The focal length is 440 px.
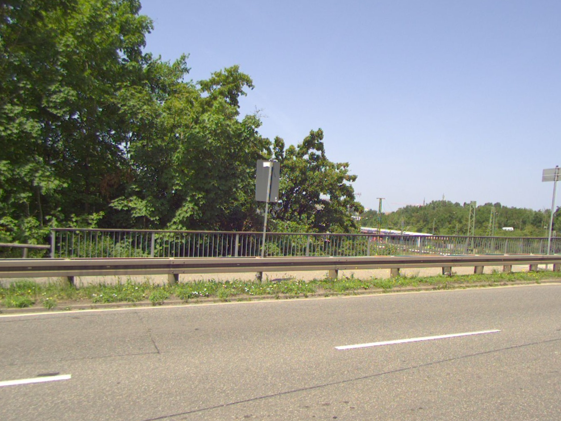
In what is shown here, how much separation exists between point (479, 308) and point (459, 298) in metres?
1.11

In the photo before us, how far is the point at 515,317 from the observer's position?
24.7 ft

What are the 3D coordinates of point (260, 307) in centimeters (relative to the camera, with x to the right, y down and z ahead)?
(-37, 171, 794)

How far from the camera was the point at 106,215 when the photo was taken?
587 inches

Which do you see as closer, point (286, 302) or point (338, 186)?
point (286, 302)

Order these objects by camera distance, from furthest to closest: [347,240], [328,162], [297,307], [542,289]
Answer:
[328,162], [347,240], [542,289], [297,307]

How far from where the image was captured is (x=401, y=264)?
11613mm

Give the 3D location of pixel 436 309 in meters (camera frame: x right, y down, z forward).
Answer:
(2.88, 1.76, 8.06)

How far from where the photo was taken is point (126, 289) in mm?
8361

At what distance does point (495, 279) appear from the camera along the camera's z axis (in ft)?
41.4

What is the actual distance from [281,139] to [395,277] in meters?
7.92

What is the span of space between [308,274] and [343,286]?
1.71 metres

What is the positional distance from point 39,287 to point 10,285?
0.51 metres

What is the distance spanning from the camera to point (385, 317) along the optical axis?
288 inches

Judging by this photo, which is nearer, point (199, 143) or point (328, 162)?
point (199, 143)

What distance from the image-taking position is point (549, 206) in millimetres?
14881

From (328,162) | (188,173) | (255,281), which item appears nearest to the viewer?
(255,281)

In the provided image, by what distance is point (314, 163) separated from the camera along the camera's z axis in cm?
1953

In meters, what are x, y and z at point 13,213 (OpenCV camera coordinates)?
(-7.86, 0.09, 12.87)

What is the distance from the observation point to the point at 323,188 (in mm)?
16524

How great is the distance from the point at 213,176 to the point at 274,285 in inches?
177

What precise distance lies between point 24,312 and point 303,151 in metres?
13.0

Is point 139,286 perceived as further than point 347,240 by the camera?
No
